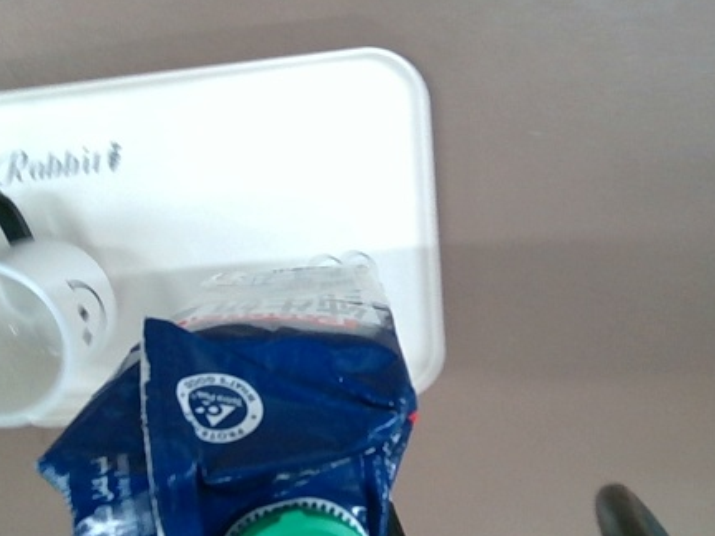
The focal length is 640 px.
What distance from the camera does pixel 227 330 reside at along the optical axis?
142 millimetres

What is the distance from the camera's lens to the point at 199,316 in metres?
0.162

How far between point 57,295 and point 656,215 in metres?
0.357

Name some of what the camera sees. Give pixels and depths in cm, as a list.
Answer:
- cup (2, 338): 39.8 cm
- milk (244, 427): 11.4 cm
- tray (278, 161): 39.2 cm

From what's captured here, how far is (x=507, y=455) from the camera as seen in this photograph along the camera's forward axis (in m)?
0.450

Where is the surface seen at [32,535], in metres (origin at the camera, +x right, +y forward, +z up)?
(-0.248, 0.462, -0.204)

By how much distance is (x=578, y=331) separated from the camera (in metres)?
0.428

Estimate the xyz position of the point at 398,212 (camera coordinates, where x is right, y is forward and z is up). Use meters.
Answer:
(0.024, 0.401, 0.034)

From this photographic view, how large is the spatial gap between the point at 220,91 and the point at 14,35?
130 millimetres

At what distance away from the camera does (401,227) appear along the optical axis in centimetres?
40.3

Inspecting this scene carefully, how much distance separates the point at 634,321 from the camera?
1.398 feet

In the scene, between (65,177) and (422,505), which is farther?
(422,505)

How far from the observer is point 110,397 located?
0.117 meters

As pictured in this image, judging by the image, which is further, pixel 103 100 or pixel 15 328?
pixel 15 328

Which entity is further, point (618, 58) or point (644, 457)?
point (644, 457)

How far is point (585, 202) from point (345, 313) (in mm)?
279

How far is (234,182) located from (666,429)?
1.097ft

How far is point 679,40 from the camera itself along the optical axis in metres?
0.384
